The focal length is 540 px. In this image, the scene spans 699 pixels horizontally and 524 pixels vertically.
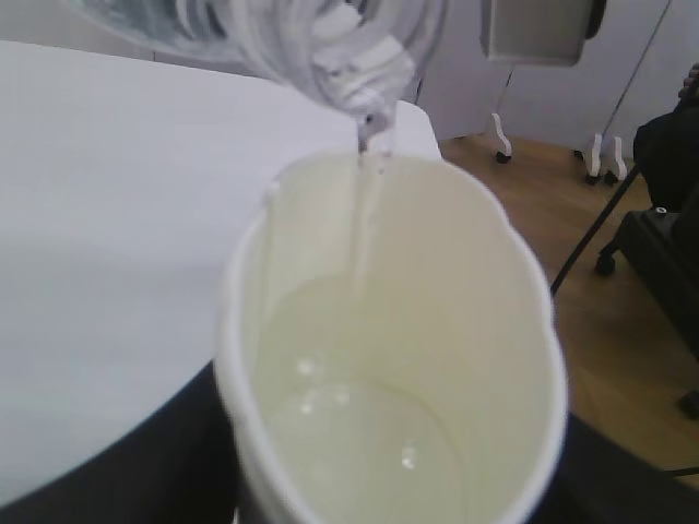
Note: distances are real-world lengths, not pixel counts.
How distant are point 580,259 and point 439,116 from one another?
0.664 m

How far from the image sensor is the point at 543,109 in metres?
1.882

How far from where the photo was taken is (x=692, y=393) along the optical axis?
1.138m

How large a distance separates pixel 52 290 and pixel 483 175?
1637 millimetres

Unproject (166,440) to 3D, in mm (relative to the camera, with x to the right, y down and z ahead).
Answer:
(-24, 26, 71)

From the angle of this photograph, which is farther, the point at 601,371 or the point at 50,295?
the point at 601,371

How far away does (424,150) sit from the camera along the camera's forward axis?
1.436 feet

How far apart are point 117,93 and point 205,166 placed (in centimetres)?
12.1

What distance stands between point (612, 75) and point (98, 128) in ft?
6.089

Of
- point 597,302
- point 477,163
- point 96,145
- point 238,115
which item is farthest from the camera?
point 477,163

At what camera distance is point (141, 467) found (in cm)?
6.5

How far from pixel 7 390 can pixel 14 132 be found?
211 millimetres

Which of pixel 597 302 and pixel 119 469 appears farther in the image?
pixel 597 302

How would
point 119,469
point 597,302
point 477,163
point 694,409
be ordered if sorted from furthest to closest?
point 477,163
point 597,302
point 694,409
point 119,469

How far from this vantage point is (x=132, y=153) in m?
0.368

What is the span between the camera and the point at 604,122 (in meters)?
1.949

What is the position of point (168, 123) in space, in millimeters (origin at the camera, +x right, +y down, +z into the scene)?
(-136, -90, 405)

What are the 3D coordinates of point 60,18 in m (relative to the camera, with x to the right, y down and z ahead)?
(-0.517, -0.405, 0.969)

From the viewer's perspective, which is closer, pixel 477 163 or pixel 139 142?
pixel 139 142

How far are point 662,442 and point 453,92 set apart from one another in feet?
3.822

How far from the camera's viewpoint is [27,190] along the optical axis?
1.047ft

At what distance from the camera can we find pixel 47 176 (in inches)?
13.08

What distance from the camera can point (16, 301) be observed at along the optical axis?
0.256 metres
